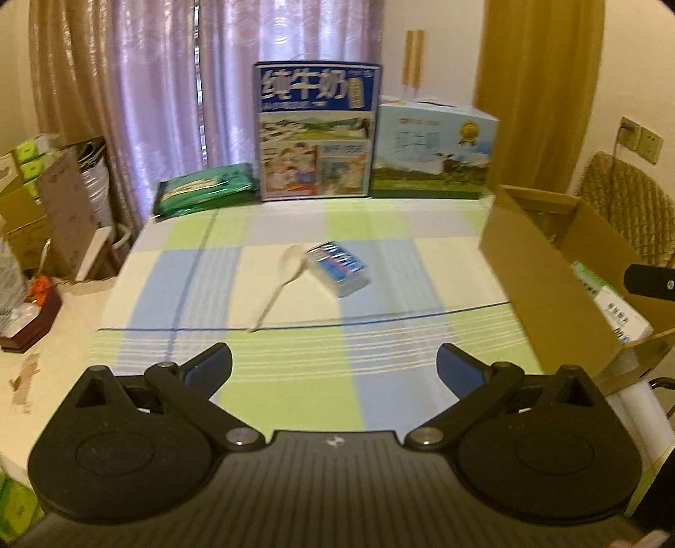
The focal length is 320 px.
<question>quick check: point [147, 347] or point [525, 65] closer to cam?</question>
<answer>Point [147, 347]</answer>
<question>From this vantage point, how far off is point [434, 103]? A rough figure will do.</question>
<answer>Roughly 23 inches</answer>
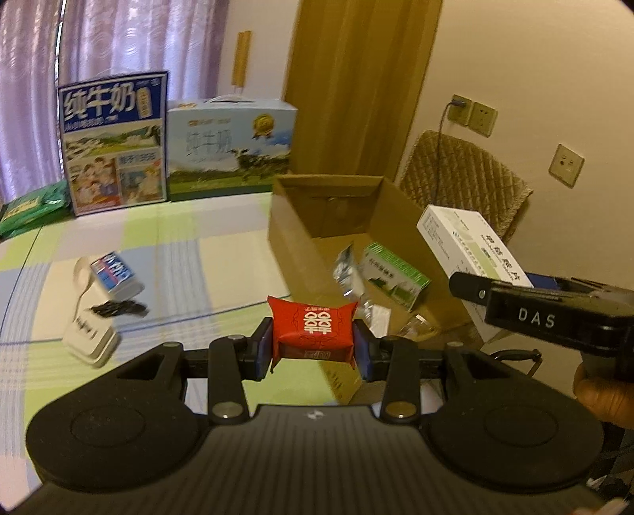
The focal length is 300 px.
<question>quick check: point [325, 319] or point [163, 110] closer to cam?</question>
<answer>Point [325, 319]</answer>
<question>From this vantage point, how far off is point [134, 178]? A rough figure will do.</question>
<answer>Roughly 20 inches</answer>
